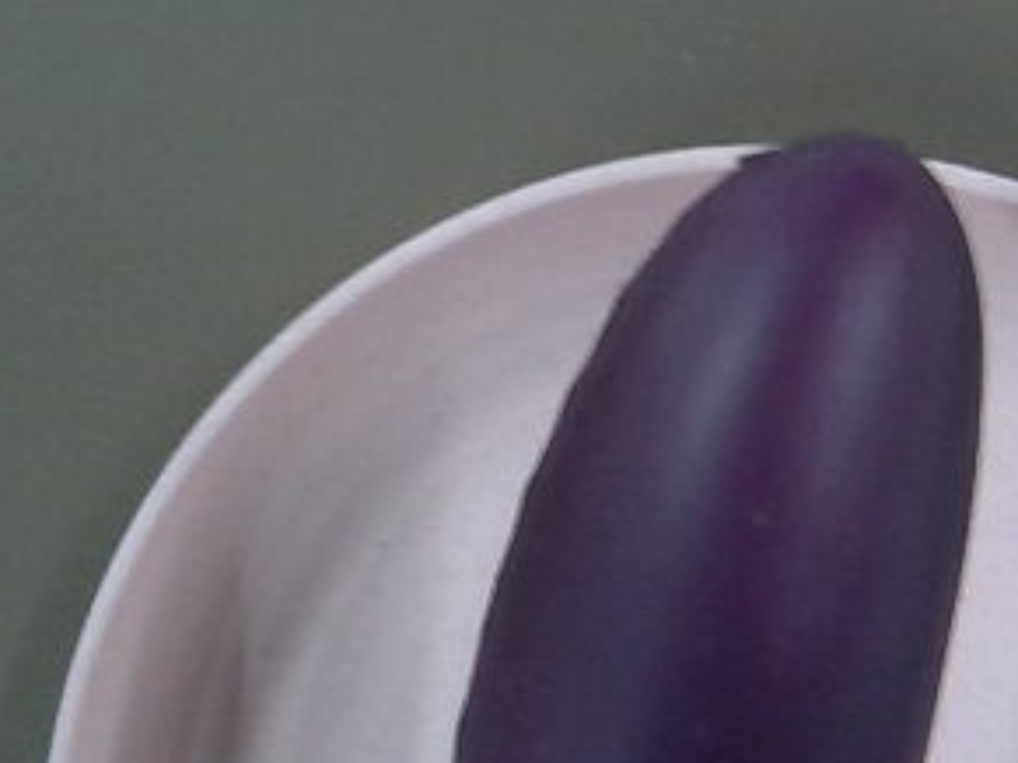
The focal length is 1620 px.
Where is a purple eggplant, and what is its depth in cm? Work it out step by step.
Position in the image: (694, 719)
Opposite edges: (498, 579), (937, 663)
Size in the image = sqrt((937 - 498)**2 + (663 - 579)**2) = 447 px
Physical size ~ 4.7 cm
Depth = focal length * physical size / size in the image = 1620 * 4.7 / 447 = 17.0 cm
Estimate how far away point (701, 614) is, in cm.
16.0
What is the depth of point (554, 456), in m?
0.181
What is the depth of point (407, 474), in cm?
23.7
